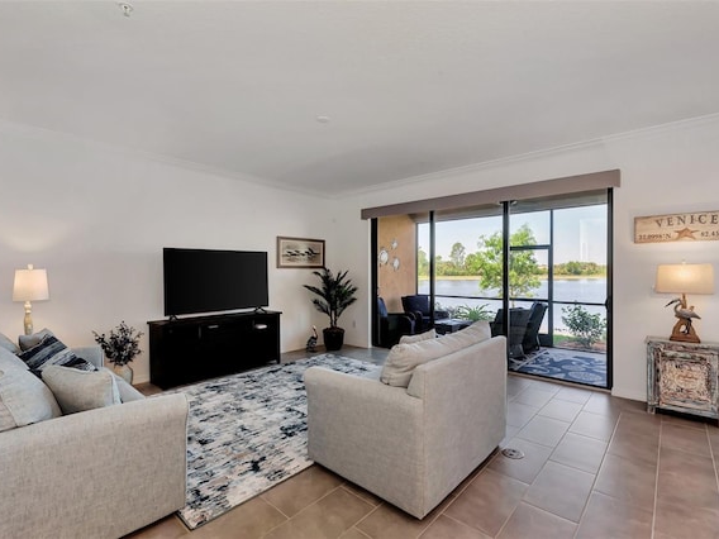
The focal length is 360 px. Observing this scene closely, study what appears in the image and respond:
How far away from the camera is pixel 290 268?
6.06m

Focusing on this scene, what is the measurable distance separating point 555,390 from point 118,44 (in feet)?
16.0

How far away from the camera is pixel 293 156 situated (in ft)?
14.5

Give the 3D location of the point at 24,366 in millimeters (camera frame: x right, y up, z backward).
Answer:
(-1869, -541, -2055)

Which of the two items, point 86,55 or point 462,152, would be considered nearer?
point 86,55

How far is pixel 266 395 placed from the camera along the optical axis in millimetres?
3870

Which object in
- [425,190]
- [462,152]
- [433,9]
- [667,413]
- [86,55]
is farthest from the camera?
[425,190]

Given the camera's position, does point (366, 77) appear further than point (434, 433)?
Yes

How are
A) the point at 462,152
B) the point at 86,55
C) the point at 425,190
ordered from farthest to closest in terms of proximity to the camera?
the point at 425,190 > the point at 462,152 > the point at 86,55

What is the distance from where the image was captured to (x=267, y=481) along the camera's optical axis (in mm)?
2328

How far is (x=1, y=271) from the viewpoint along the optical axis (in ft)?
11.6

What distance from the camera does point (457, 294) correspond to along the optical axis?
534cm

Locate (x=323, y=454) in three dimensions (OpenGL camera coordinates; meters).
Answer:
(-0.24, -1.24, -2.41)

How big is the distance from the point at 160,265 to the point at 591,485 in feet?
15.7

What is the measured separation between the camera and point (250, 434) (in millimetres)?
2970

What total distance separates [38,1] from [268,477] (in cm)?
300

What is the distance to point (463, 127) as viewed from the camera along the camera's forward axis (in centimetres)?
351

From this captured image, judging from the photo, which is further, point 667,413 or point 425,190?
point 425,190

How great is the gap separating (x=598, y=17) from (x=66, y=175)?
482 cm

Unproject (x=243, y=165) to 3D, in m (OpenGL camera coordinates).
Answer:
(-1.53, 1.38, -4.80)

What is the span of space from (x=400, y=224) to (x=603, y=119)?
329 cm

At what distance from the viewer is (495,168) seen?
4.66 m

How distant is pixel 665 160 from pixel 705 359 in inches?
75.7
